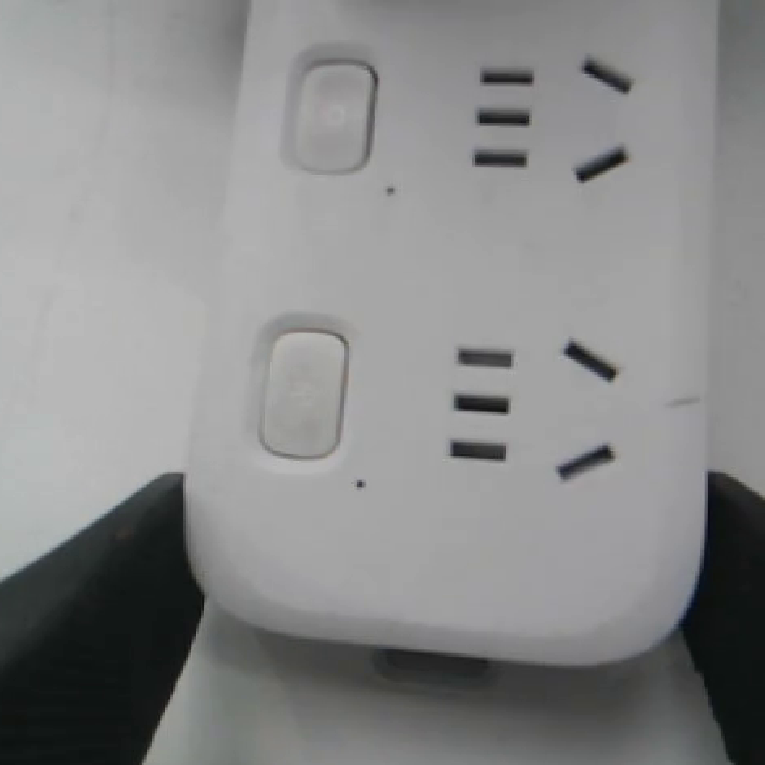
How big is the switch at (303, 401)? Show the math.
Physical span: about 1.8 cm
Opposite edges: (297, 458), (312, 331)
Span in the image = sqrt((312 - 297)^2 + (458 - 331)^2) = 128 px
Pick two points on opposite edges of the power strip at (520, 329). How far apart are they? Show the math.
Physical span: about 6.8 cm
Opposite edges: (211, 321), (704, 334)
Span in the image = sqrt((704 - 211)^2 + (334 - 321)^2) = 493 px
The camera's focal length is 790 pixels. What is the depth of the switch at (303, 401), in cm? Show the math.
Distance = focal length * physical span / span in the image = 790 * 1.8 / 128 = 11.1 cm
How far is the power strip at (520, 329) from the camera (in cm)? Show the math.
Distance = focal length * physical span / span in the image = 790 * 6.8 / 493 = 10.9 cm
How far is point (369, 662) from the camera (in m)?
0.13
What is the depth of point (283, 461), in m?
0.11
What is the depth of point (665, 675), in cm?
12.6
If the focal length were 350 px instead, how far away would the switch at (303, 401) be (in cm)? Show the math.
Distance = focal length * physical span / span in the image = 350 * 1.8 / 128 = 4.9 cm
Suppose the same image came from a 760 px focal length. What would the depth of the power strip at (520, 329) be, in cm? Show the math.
Distance = focal length * physical span / span in the image = 760 * 6.8 / 493 = 10.5 cm
